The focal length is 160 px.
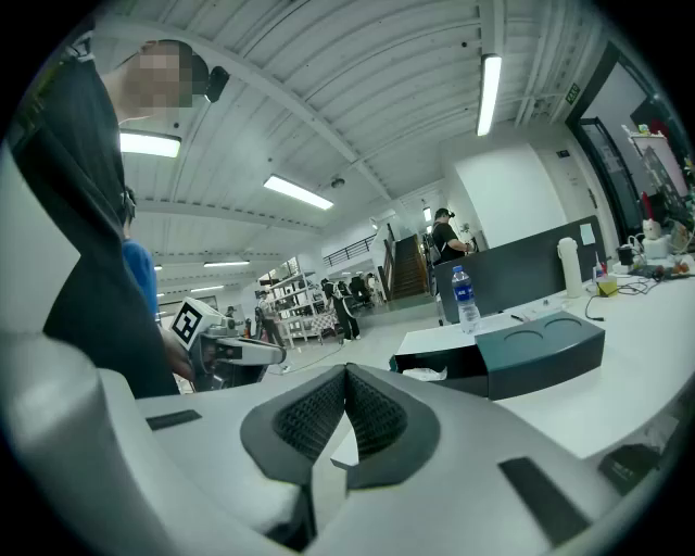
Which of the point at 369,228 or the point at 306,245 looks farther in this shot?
the point at 306,245

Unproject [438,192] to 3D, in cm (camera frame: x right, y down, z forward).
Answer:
(209.7, -209.0, 329.0)

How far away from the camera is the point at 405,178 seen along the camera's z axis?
2886mm

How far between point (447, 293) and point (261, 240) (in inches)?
173.02

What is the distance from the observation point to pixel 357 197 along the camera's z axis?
10.729ft

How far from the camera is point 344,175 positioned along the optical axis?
2482 millimetres

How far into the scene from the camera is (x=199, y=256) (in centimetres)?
330.6

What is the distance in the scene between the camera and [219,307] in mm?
4009

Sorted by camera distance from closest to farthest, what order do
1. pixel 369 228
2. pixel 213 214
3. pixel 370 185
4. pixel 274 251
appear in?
pixel 213 214 → pixel 370 185 → pixel 369 228 → pixel 274 251

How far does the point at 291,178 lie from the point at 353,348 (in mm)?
3161

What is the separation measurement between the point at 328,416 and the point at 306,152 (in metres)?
2.594

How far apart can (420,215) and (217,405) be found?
4425 millimetres

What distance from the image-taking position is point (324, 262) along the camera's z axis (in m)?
4.571

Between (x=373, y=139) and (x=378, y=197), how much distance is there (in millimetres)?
1680

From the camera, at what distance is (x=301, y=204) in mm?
3062

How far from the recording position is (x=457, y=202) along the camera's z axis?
2.559 m

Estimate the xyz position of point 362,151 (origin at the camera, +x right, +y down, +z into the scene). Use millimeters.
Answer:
(199, -1903, 2021)

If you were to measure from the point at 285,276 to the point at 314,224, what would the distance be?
1619 millimetres

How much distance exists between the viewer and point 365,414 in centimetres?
8.1

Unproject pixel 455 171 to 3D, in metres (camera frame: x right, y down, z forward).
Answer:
(1.682, -1.746, 2.022)

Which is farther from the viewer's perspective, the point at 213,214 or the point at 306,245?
the point at 306,245

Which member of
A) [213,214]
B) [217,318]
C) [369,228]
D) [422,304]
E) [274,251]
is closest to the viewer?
[217,318]

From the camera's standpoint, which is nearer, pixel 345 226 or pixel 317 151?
pixel 317 151
